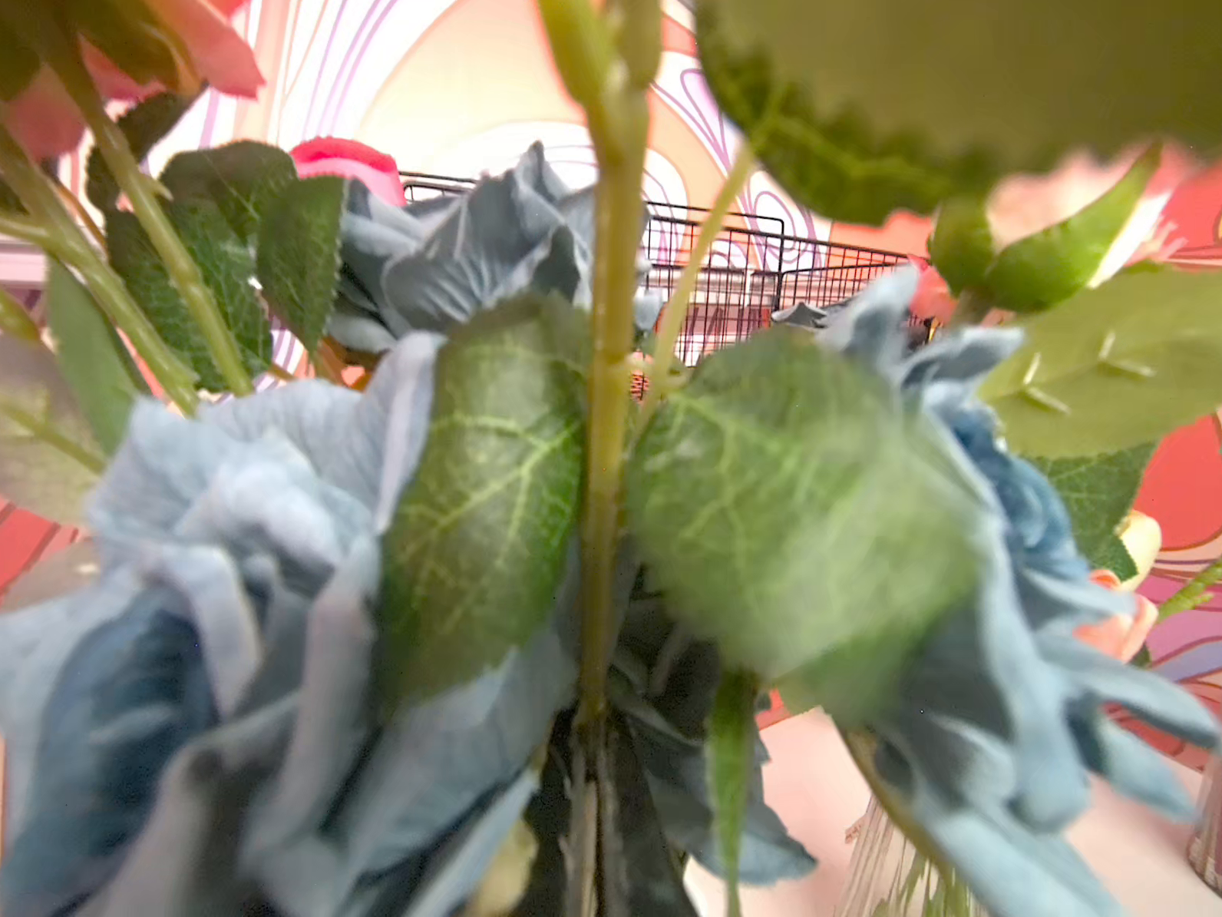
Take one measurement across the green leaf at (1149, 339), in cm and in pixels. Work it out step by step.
Physical size ≈ 2.9 cm
Endpoints: (1121, 274), (1186, 423)
Size in the image = sqrt((1186 - 1121)^2 + (423 - 274)^2) = 163 px
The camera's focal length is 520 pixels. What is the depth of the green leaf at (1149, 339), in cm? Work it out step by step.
Distance from the camera = focal length * physical size / size in the image = 520 * 2.9 / 163 = 9.3 cm
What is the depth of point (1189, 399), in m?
0.10
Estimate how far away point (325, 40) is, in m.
0.36
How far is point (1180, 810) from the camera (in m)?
0.07
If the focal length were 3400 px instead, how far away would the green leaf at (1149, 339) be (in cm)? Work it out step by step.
Distance from the camera = focal length * physical size / size in the image = 3400 * 2.9 / 163 = 60.5 cm
